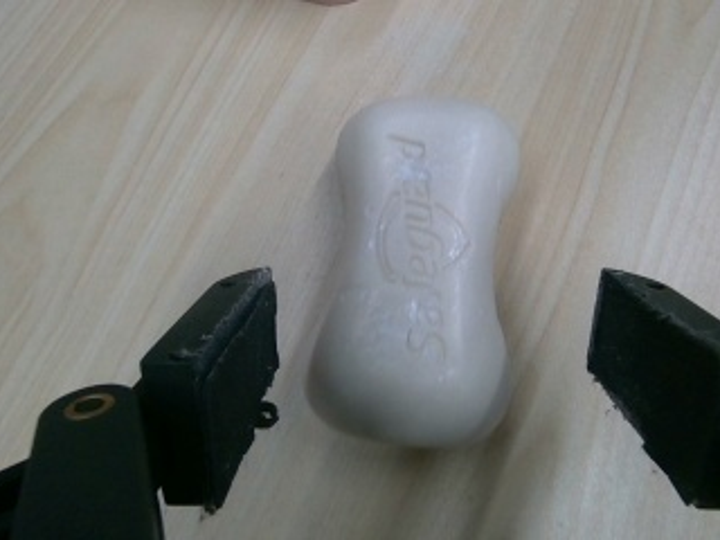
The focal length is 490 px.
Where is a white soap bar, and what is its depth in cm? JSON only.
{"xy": [410, 358], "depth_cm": 10.9}
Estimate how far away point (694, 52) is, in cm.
16.0
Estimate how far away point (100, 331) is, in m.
0.150
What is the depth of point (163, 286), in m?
0.152
